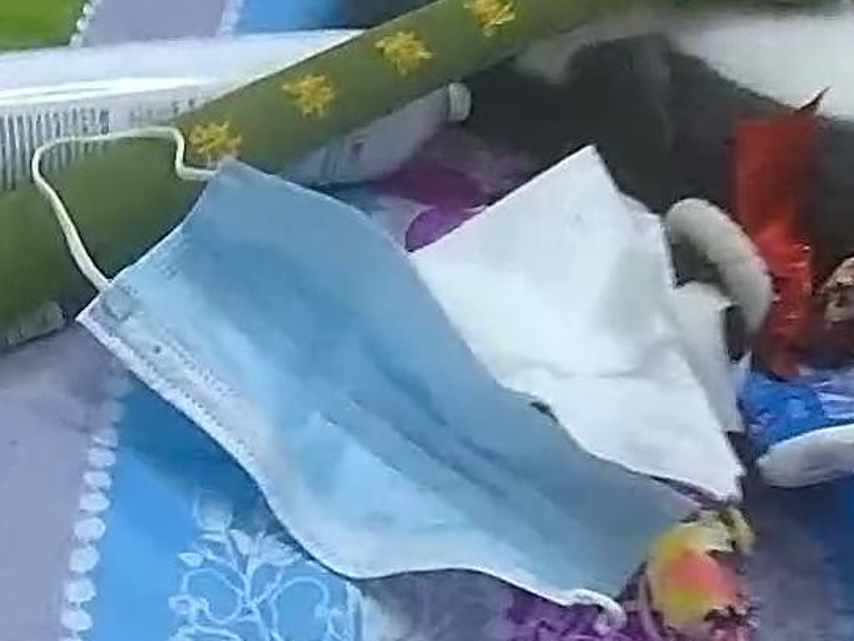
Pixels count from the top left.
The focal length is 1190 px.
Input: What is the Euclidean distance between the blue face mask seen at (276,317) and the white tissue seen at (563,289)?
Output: about 8.9 cm
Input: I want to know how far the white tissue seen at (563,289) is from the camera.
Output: about 36.2 cm
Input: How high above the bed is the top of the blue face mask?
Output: about 4.8 cm
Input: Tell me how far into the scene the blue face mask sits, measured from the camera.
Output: about 34.7 cm
